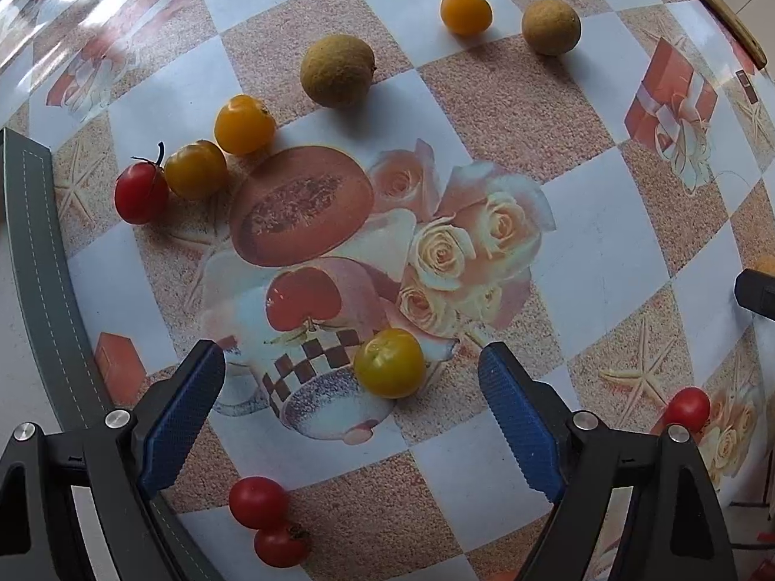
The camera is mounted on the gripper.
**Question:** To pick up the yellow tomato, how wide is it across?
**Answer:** Approx. 0.8 inches.

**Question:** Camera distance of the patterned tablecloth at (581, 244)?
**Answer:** Approx. 4.6 inches.

